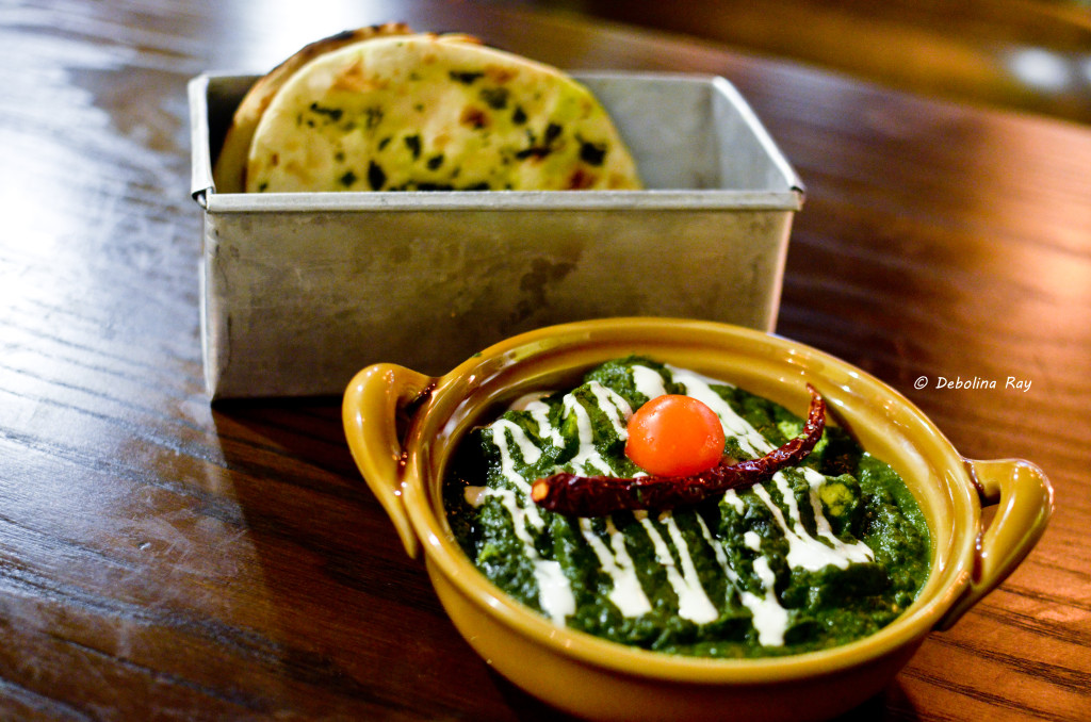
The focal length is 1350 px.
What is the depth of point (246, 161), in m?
0.454
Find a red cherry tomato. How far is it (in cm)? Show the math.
Position in the image: (674, 437)
Edges: (629, 437), (723, 438)
Apparent span = √((723 − 629)² + (438 − 437)²) = 94 px
Real span ≈ 2.6 cm
Depth = focal length × real span ÷ apparent span = 1350 × 2.6 ÷ 94 = 37.3 cm
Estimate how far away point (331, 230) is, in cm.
40.3
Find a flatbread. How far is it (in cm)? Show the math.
Position in the image: (435, 122)
Edges: (261, 119), (615, 129)
Apparent span = √((615 − 261)² + (129 − 119)²) = 354 px
Real span ≈ 12.1 cm
Depth = focal length × real span ÷ apparent span = 1350 × 12.1 ÷ 354 = 46.1 cm
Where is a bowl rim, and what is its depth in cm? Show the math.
Position in the image: (668, 662)
Edges: (406, 479), (964, 579)
Apparent span = √((964 − 406)² + (579 − 479)²) = 567 px
Real span ≈ 13.4 cm
Depth = focal length × real span ÷ apparent span = 1350 × 13.4 ÷ 567 = 31.9 cm
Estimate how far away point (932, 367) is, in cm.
49.6
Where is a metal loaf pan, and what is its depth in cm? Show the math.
Position in the image: (491, 247)
Edges: (202, 296), (801, 195)
Apparent span = √((801 − 202)² + (296 − 195)²) = 607 px
Real span ≈ 19.1 cm
Depth = focal length × real span ÷ apparent span = 1350 × 19.1 ÷ 607 = 42.5 cm
